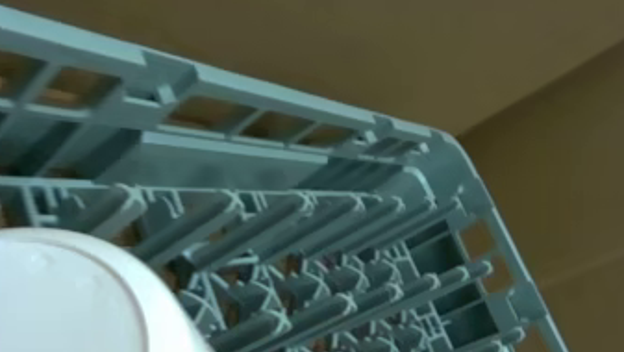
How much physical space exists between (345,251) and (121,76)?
243 mm

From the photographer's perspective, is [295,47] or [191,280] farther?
[295,47]

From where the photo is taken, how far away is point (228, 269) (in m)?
0.345

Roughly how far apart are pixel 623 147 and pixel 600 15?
154mm

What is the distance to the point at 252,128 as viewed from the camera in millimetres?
352

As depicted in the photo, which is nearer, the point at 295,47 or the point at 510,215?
the point at 295,47

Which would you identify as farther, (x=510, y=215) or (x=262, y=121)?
(x=510, y=215)

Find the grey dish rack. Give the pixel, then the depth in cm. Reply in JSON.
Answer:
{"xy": [317, 291], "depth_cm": 37.5}

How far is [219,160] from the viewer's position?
0.335m

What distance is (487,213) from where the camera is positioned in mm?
506

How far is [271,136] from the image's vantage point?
36.1 centimetres

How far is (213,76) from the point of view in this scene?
277mm

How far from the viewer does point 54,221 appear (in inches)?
10.54

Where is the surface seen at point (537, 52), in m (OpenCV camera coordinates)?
(0.205, -0.111, 0.563)

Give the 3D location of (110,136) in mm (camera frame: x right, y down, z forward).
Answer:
(-95, -19, 283)

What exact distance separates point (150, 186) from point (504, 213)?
479 mm

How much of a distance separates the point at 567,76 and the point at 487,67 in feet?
0.521

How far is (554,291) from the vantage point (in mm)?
649
